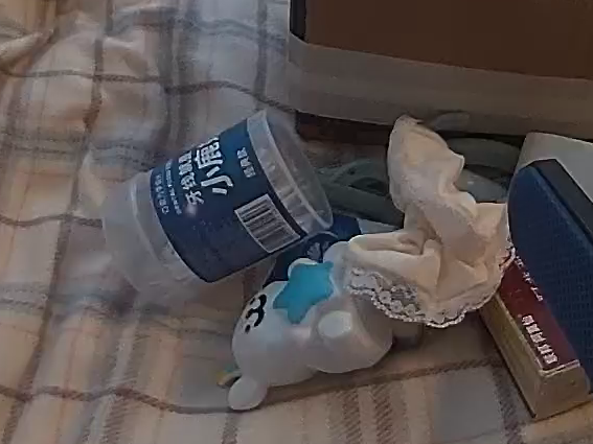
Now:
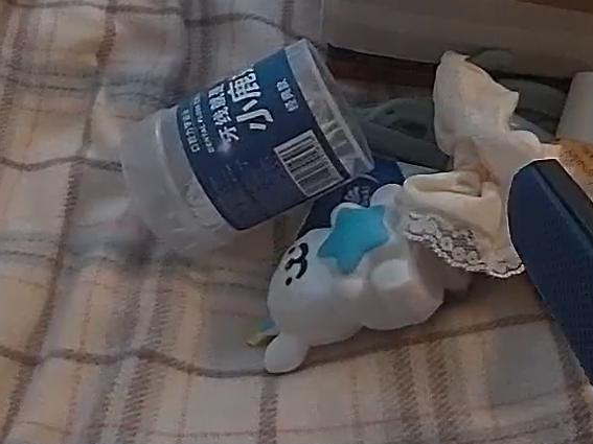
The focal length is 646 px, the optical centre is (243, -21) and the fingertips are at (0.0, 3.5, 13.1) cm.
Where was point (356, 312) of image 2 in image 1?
[308, 358]
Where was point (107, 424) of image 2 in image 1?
out of view
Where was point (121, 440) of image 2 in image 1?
out of view
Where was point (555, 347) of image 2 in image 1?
[496, 391]
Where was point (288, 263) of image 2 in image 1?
[248, 313]
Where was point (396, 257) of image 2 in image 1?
[340, 309]
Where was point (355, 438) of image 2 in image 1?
out of view
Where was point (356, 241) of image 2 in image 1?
[305, 294]
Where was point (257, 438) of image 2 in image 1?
out of view
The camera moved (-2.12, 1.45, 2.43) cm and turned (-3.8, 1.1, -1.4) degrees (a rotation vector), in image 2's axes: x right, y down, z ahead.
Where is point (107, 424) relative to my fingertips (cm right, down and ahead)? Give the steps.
Match in image 1: out of view, so can't triangulate
Depth: about 17.5 cm
Right of the camera: about -4.5 cm
Down from the camera: about 14.9 cm
From the fingertips = (right, down, depth) - fingertips = (-4.5, 14.9, 17.5) - (0.0, 3.5, 13.1) = (-4.5, 11.4, 4.4) cm
If I closed now, would that point be between the fingertips? no
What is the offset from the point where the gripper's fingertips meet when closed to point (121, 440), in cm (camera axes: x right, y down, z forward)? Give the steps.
Match in image 1: out of view, so can't triangulate
Depth: about 17.0 cm
Right of the camera: about -4.0 cm
Down from the camera: about 15.2 cm
From the fingertips = (right, down, depth) - fingertips = (-4.0, 15.2, 17.0) - (0.0, 3.5, 13.1) = (-4.0, 11.7, 3.9) cm
If I closed now, would that point be between the fingertips? no
